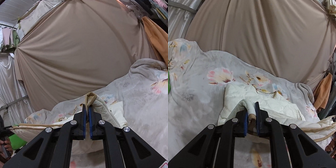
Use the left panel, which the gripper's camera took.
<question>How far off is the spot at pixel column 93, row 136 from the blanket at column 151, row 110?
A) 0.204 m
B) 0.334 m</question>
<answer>B</answer>
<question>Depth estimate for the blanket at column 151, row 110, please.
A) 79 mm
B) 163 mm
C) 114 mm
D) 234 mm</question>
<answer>D</answer>
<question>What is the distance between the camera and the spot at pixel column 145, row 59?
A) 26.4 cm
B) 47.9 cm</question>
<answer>B</answer>
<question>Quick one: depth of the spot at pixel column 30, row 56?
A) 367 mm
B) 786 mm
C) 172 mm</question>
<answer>B</answer>
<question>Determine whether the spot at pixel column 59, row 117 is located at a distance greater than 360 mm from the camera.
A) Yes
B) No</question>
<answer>A</answer>
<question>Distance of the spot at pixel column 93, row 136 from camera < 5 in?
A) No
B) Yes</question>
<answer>B</answer>
